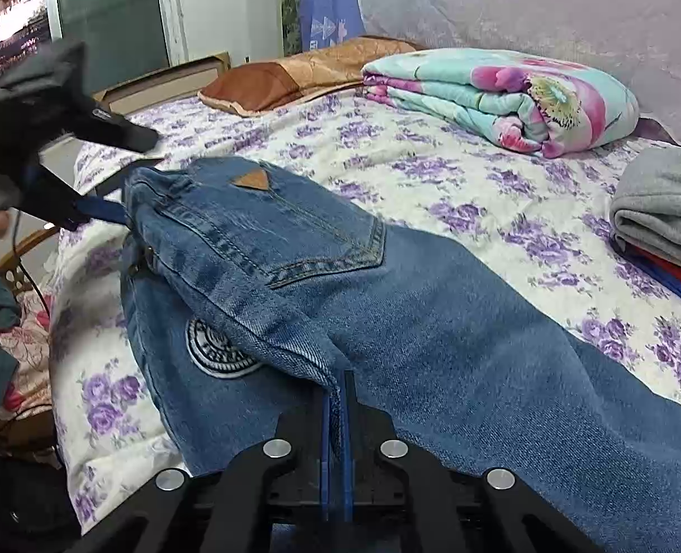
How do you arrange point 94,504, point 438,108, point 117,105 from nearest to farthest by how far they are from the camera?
point 94,504
point 438,108
point 117,105

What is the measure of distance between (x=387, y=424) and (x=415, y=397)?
41mm

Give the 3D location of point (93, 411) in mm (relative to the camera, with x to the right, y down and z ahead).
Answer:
(-144, 76, 150)

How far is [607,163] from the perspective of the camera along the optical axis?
400 millimetres

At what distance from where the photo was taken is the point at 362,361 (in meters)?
0.13

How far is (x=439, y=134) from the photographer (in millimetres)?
431

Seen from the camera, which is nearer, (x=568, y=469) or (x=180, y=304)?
(x=568, y=469)

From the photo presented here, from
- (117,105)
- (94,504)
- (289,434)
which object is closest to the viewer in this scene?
(289,434)

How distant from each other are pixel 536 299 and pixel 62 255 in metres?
0.45

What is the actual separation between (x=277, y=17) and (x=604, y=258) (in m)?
1.77

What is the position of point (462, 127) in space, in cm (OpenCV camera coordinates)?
(18.4, -22.7, 46.2)

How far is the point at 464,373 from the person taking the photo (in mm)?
130

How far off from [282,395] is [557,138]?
426 mm

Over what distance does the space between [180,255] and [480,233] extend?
221 millimetres

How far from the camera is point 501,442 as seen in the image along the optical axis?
0.11 metres

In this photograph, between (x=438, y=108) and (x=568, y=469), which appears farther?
(x=438, y=108)

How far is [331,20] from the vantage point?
1.13 meters

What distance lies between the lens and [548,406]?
0.364ft

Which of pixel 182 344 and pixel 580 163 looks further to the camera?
pixel 580 163

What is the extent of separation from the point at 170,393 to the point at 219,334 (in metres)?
0.04

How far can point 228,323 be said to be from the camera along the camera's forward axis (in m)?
0.14

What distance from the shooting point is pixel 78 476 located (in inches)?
4.87

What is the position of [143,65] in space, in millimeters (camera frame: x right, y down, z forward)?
(-912, -1012, 1191)
